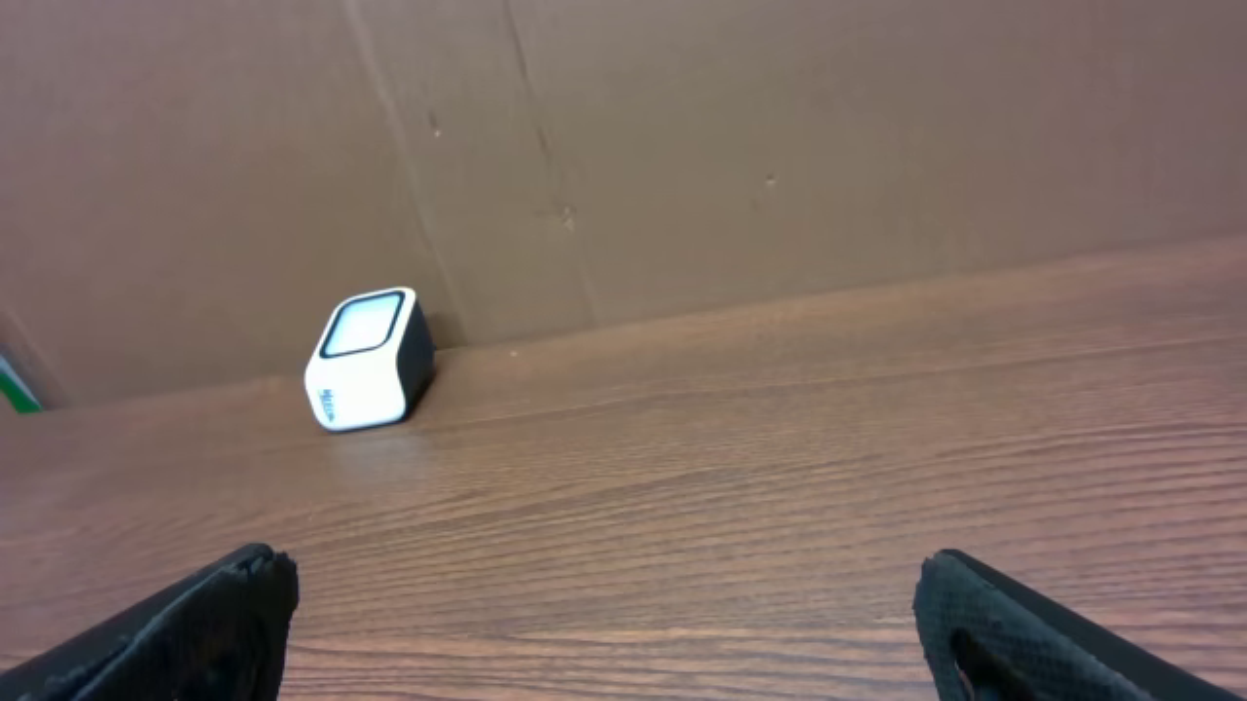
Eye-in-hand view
To grasp the white barcode scanner, what opening width is needed (m)? Round it. Digits only. 0.12
Find the distance between the white barcode scanner and the camera. Use m. Round it. Digits only. 0.55
